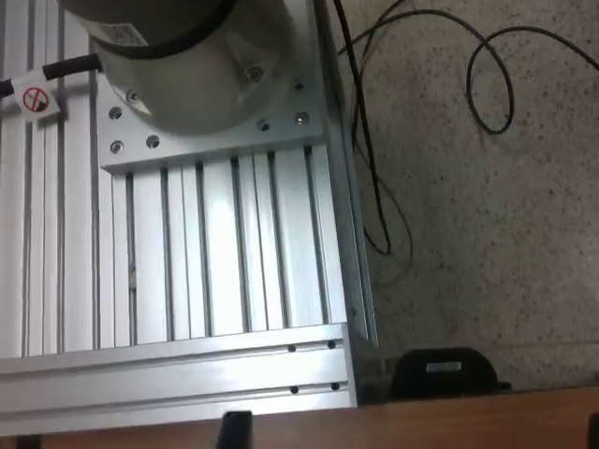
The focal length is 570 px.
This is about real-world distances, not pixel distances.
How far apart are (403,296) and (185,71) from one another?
0.90 meters

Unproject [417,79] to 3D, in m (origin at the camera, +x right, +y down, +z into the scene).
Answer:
(0.269, -0.331, 1.298)

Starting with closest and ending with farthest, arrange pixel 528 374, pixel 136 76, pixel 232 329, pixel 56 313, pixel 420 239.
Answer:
1. pixel 136 76
2. pixel 232 329
3. pixel 56 313
4. pixel 528 374
5. pixel 420 239

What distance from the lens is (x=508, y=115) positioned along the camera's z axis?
1.24 meters

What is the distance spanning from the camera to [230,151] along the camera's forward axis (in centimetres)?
44.9

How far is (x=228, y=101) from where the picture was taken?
0.42m

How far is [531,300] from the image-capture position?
3.782 ft

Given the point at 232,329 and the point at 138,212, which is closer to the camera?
the point at 232,329

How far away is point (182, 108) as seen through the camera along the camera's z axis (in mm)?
419

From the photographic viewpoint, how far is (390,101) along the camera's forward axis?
1297 mm

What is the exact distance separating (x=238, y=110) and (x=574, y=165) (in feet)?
3.23

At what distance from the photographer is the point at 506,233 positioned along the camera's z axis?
3.904ft

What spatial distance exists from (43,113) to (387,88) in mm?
944

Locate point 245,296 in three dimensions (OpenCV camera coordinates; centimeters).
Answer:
(-4.0, 5.4, 43.5)

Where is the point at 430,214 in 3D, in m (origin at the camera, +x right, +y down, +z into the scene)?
(0.281, -0.025, 1.225)

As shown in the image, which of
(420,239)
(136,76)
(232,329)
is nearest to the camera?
(136,76)

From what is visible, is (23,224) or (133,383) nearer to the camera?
(133,383)

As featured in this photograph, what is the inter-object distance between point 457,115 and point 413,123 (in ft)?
0.31

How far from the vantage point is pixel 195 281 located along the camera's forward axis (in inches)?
17.41

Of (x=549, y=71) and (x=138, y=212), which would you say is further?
(x=549, y=71)

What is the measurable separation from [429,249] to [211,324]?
84.5 centimetres

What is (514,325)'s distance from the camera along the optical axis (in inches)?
45.17

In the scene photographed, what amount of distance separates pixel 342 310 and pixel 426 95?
0.97 m
